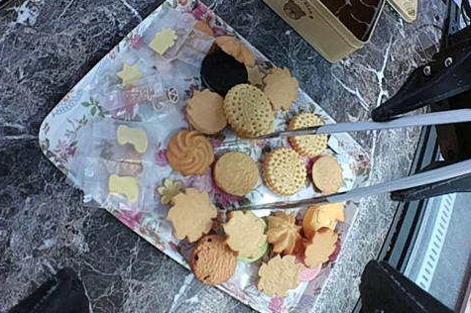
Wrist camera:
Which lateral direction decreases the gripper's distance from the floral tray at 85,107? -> left
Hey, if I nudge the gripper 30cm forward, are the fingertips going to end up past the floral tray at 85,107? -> yes
